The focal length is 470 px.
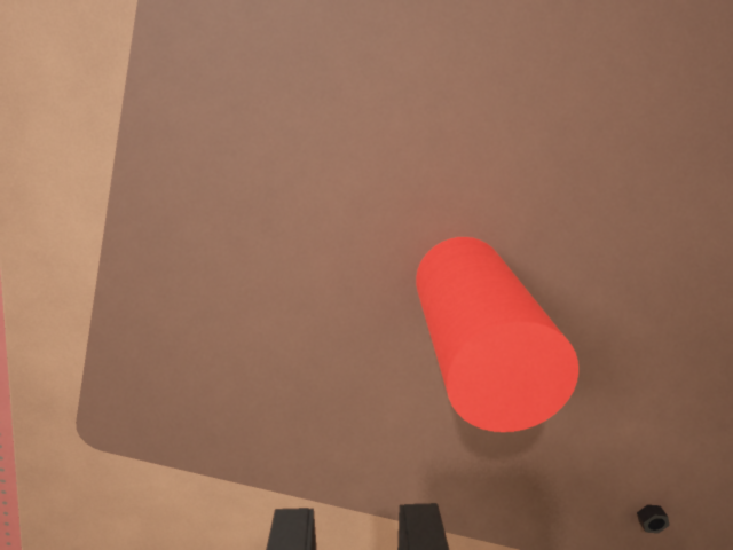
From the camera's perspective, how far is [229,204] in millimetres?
184

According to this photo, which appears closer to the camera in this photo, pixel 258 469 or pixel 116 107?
pixel 116 107

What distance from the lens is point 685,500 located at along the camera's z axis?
0.252 meters

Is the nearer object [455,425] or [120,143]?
[120,143]

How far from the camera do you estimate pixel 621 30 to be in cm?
16.4

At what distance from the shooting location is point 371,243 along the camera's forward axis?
0.192 meters

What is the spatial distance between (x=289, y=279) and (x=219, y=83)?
0.257 feet

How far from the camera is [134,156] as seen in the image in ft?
0.578

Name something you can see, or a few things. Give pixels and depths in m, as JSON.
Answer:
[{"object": "nut", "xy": [653, 518], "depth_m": 0.247}, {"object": "cylinder", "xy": [493, 338], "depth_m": 0.127}]

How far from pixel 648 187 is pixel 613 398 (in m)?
0.101

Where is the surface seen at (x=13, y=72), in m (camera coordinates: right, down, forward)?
(-0.123, -0.071, 0.164)

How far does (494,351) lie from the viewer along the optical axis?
0.129 m

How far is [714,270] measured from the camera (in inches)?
7.88

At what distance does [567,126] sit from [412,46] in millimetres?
65

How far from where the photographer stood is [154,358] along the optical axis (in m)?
0.210

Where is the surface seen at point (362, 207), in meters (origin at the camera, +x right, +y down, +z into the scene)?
(-0.002, -0.026, 0.186)

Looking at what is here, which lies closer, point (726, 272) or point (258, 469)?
point (726, 272)

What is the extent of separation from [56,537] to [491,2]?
0.326 metres
